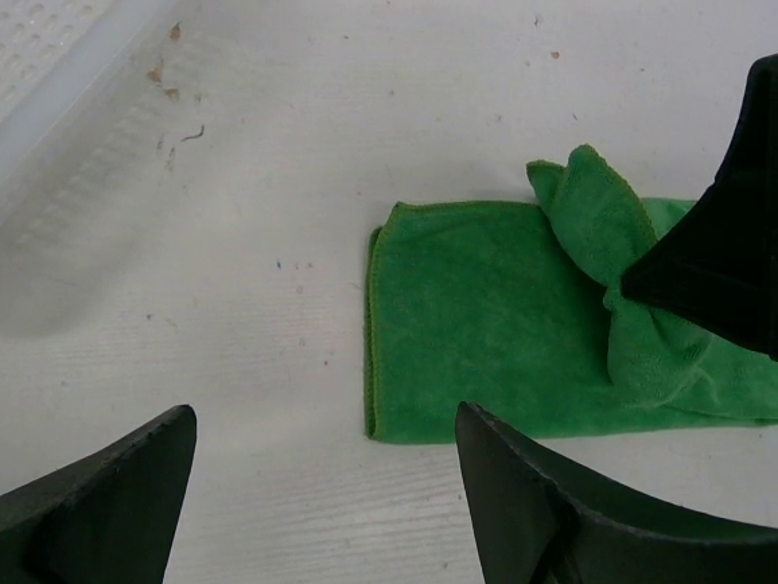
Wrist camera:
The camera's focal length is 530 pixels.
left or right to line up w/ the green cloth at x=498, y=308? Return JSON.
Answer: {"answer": "right"}
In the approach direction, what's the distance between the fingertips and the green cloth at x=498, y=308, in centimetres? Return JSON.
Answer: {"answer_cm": 14.0}
